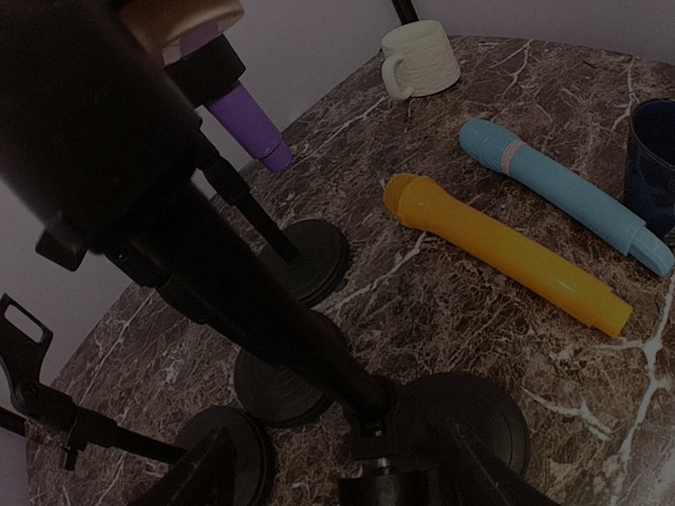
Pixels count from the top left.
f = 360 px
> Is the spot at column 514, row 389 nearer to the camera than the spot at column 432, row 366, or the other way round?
spot at column 514, row 389
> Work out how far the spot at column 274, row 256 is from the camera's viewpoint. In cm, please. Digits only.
37.7
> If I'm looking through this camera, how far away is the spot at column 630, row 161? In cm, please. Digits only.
19.8
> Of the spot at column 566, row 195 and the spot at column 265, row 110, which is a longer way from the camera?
spot at column 265, row 110
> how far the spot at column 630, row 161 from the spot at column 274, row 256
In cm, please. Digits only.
34.1
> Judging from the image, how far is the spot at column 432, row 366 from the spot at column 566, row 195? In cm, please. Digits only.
17.3
